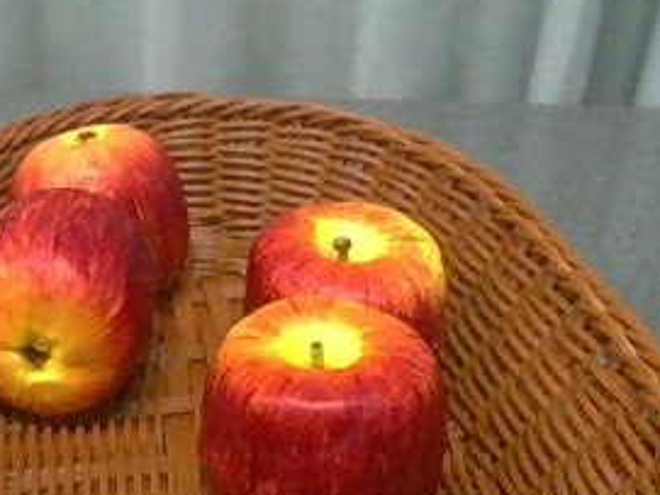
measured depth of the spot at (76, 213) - 12 in
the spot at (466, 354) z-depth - 14 in
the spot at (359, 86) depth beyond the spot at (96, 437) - 14 in
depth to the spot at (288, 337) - 10 in
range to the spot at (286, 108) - 17 in
